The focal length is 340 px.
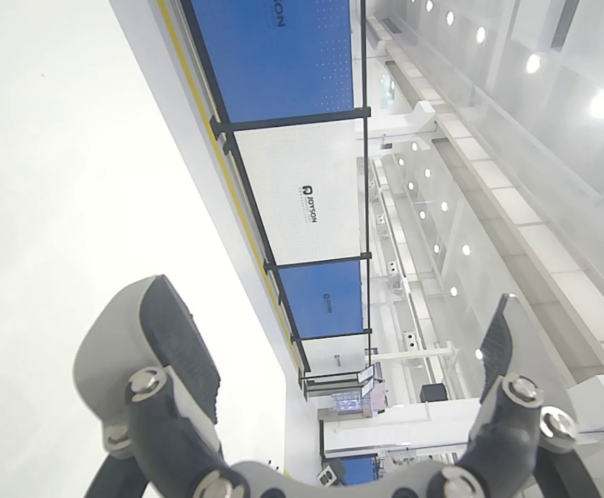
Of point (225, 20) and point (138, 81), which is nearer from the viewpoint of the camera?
point (138, 81)

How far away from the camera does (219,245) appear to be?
1.971ft

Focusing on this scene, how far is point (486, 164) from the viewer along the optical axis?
5033 mm

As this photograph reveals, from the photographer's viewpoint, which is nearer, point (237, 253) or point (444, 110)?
point (237, 253)

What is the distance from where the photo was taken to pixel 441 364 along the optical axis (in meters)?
5.411

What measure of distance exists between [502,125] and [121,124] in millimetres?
5816

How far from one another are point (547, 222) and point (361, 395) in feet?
11.650

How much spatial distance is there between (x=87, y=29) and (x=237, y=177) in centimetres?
216.7

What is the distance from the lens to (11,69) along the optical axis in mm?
252

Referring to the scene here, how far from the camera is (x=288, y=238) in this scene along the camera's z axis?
2.711 meters

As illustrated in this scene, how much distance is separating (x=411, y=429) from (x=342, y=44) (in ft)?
13.945

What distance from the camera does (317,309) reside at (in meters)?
3.168

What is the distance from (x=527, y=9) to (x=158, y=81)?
4811mm

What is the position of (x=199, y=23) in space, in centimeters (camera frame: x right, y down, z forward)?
(-57.7, -128.8, 201.6)

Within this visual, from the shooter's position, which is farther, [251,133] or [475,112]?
[475,112]

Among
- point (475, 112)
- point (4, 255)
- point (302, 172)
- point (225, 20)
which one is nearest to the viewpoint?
point (4, 255)

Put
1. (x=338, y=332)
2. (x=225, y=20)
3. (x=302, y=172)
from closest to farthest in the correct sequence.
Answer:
(x=225, y=20) < (x=302, y=172) < (x=338, y=332)

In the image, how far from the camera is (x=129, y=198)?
36.6 centimetres

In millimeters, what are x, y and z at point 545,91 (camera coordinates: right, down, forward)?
(3120, -2026, 3902)

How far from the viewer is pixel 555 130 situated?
3838 mm

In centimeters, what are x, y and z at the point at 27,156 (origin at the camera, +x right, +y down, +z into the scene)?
(-19.5, -6.5, 25.4)

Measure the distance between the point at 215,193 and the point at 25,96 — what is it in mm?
2004

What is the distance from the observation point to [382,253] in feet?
21.476
